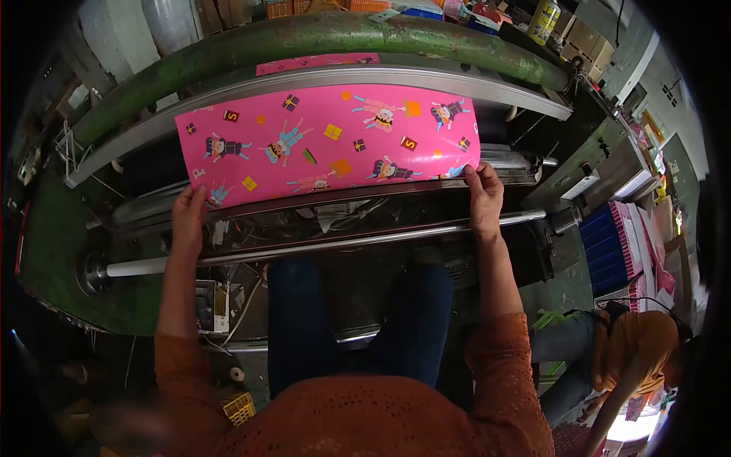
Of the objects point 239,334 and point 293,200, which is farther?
point 239,334

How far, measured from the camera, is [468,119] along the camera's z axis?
0.31 m

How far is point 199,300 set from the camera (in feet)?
2.51

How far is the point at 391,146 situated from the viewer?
1.020 ft

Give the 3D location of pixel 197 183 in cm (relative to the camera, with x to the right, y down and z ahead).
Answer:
(-26.2, -7.9, 30.7)

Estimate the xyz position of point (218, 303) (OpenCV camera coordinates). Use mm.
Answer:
(-608, 309, 849)

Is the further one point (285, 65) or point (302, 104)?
point (285, 65)

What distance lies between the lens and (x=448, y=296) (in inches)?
20.53

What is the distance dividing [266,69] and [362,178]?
2.315 feet

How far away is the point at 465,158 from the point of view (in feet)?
1.07

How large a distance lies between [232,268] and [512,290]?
1.02m

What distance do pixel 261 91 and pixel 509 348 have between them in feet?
1.72

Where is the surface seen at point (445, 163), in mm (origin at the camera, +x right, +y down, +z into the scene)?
(134, -107, 330)

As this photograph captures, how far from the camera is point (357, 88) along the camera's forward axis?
0.28 metres

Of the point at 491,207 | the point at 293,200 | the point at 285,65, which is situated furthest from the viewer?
the point at 285,65

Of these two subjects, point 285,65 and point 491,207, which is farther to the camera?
point 285,65

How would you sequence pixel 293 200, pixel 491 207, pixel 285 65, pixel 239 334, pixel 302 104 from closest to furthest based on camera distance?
pixel 302 104, pixel 491 207, pixel 293 200, pixel 285 65, pixel 239 334

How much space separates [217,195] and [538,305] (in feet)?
5.66

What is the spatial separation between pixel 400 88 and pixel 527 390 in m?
0.44

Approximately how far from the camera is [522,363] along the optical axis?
0.23 meters

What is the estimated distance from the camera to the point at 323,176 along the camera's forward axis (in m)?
0.33

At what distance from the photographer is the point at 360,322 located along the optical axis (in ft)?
3.04

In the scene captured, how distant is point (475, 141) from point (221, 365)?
1276 millimetres
